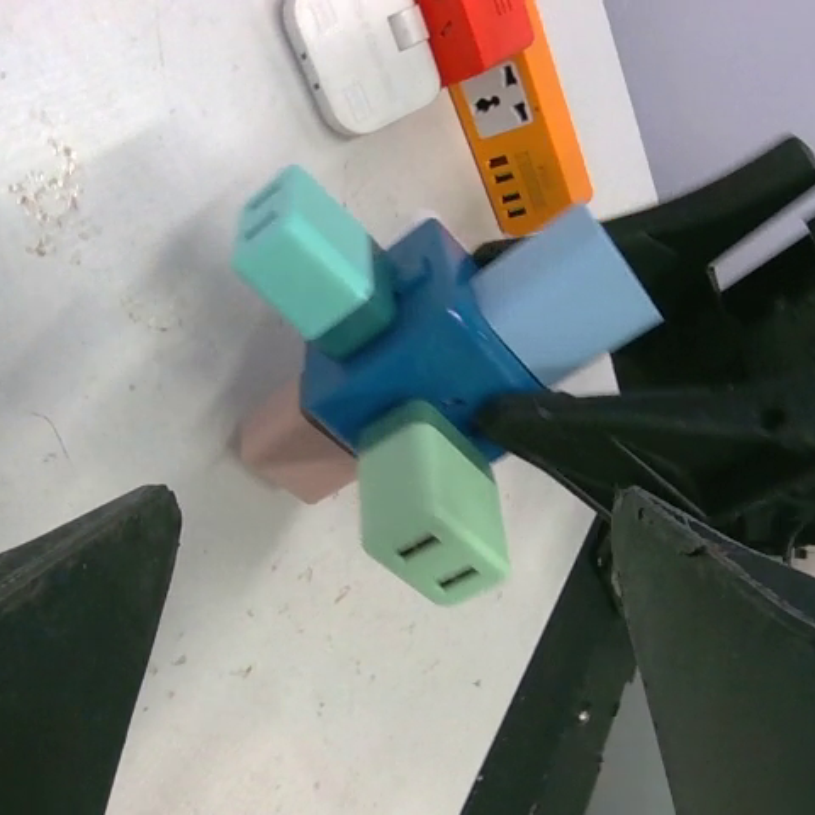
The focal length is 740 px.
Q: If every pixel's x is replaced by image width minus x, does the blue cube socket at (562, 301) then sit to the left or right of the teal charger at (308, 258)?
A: Left
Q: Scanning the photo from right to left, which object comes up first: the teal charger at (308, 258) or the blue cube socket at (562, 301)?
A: The blue cube socket
